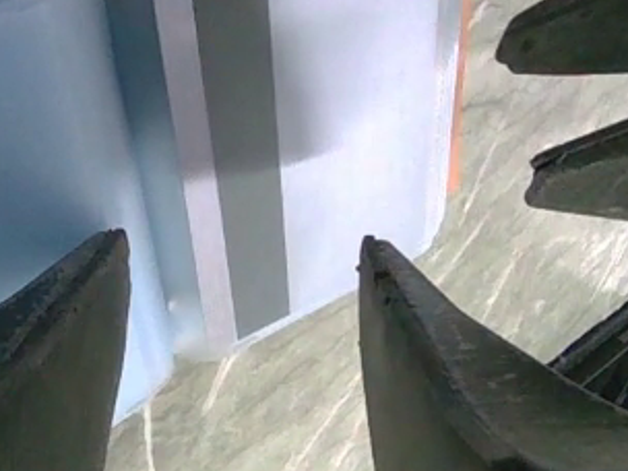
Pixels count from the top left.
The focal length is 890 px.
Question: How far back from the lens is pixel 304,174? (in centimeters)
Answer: about 16.8 cm

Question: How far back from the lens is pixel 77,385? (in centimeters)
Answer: about 11.4 cm

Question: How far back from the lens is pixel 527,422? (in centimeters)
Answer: about 7.7 cm

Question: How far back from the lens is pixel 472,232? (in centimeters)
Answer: about 27.5 cm

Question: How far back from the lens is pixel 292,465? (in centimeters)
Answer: about 27.4 cm

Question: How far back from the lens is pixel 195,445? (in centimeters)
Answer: about 22.8 cm

